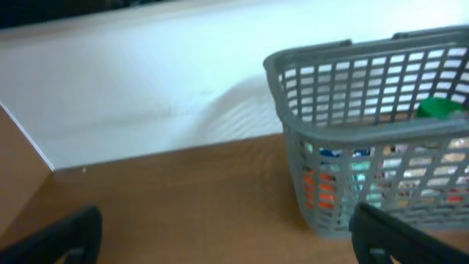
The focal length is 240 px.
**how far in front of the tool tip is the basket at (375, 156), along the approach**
approximately 17.0 cm

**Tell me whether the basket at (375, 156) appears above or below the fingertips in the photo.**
above

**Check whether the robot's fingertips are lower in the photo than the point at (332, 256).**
no

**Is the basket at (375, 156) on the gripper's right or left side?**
right

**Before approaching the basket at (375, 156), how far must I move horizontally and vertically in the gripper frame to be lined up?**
right by 16.7 cm / down by 7.7 cm

